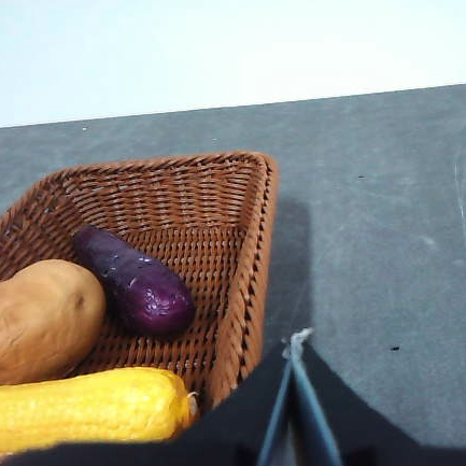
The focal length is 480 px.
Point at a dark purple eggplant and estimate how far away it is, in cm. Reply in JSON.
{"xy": [152, 300], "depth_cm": 27.1}
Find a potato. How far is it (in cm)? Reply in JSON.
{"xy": [27, 327], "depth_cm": 23.8}
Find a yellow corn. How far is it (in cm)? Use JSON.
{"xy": [125, 404], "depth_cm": 20.5}
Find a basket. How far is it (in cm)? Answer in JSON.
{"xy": [199, 210], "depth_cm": 40.3}
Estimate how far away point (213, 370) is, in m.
0.269
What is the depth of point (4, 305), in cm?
24.1
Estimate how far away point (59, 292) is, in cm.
25.4
